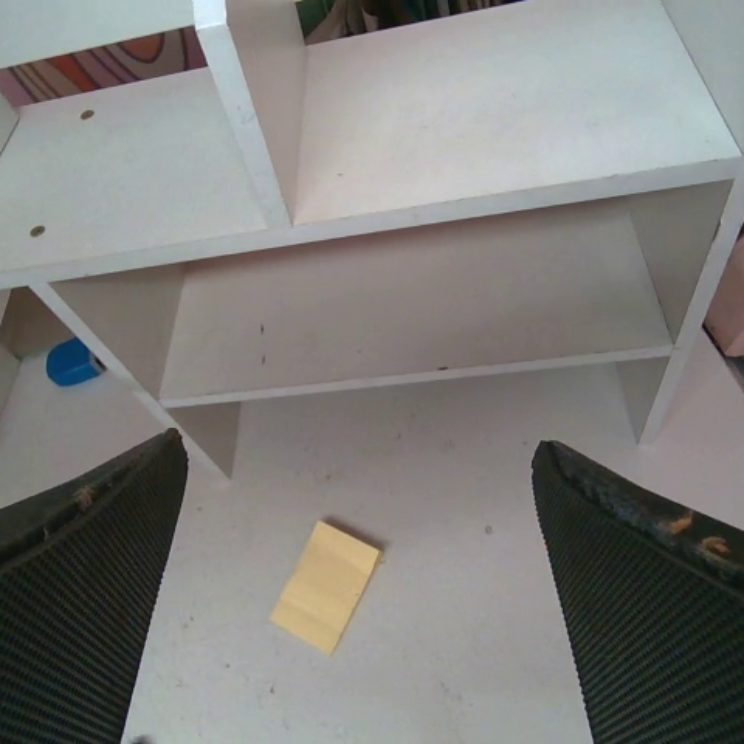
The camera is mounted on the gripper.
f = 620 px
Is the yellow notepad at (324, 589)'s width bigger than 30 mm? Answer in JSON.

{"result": true}

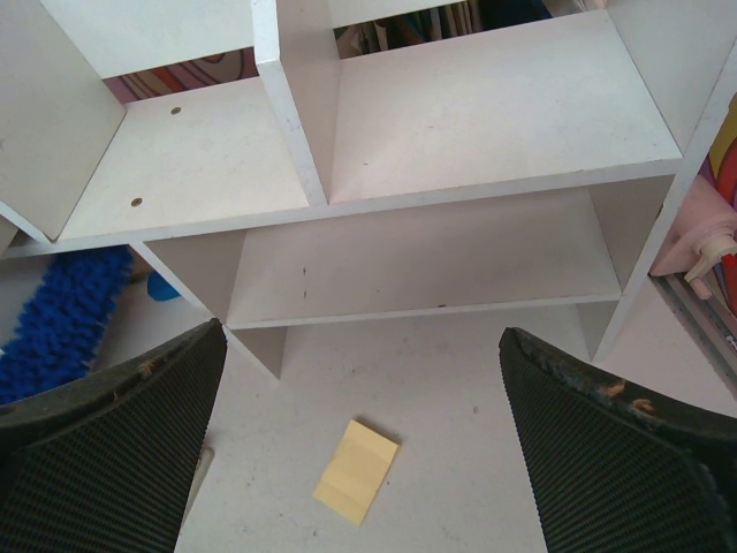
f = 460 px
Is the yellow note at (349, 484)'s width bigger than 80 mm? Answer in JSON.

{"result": false}

